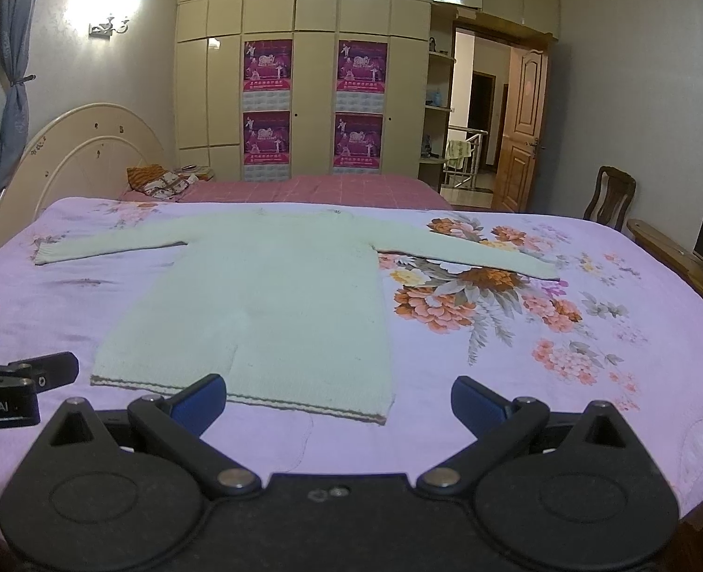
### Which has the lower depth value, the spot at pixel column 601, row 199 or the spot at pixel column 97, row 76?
spot at pixel column 97, row 76

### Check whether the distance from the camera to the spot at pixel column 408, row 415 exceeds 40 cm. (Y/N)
N

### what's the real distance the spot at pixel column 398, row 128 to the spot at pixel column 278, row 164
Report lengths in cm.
108

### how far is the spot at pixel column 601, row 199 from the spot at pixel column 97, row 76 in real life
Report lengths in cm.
363

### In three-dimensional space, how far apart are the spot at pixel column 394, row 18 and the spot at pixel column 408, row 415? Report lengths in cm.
306

